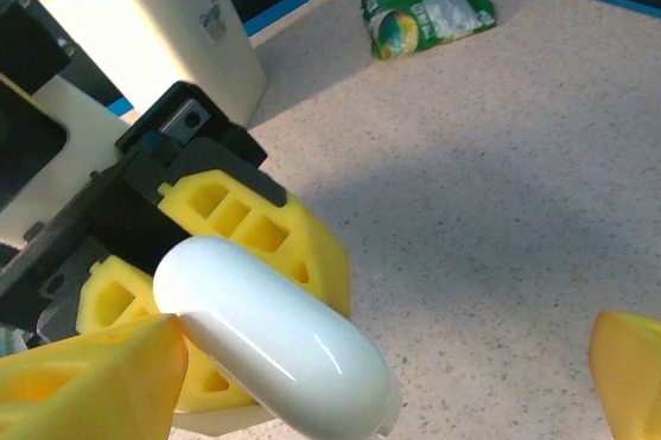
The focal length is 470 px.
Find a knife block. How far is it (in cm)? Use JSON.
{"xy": [154, 18], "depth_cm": 42.2}
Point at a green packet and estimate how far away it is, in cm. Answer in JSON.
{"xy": [427, 16], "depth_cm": 56.4}
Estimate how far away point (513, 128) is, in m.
0.45
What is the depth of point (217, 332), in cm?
9.1
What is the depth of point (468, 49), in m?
0.55
